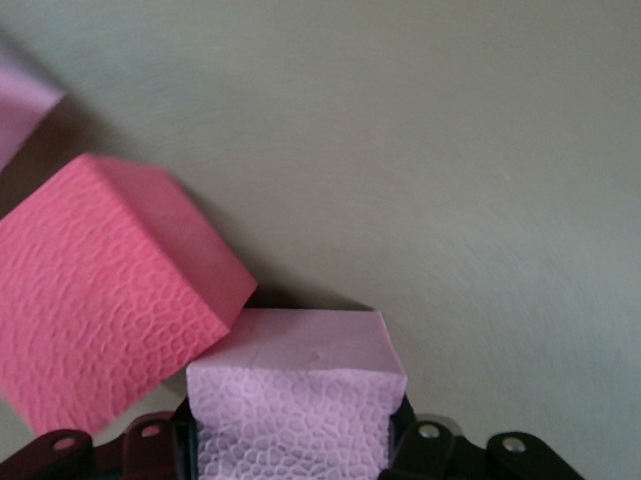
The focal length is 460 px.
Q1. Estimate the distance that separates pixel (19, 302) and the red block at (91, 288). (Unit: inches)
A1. They're about 0.8 inches apart.

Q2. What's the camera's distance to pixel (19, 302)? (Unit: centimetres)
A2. It's 12.0 centimetres away.

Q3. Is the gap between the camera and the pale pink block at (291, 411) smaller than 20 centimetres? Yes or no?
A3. yes

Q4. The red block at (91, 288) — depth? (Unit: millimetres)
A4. Looks like 120 millimetres.

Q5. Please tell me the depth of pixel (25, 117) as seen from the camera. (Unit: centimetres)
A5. Close to 16.4 centimetres.

